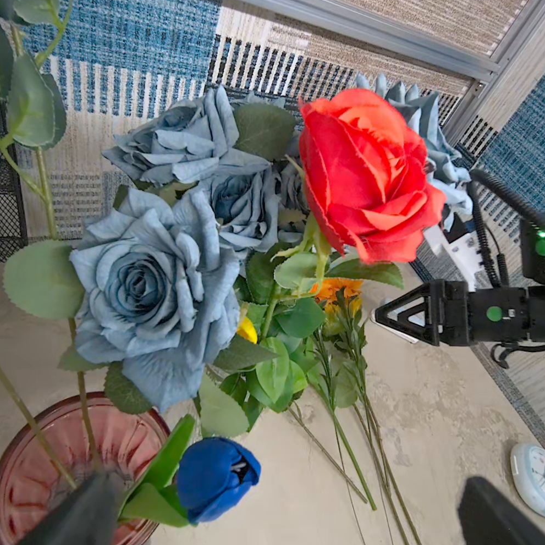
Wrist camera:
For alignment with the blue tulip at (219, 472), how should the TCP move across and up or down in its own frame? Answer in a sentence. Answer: The in-plane displacement from the gripper axis to the blue tulip at (219, 472) amounts to 1.4 in left and 2.2 in down.
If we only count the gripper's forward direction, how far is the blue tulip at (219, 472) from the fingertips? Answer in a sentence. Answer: It's 2.0 in.
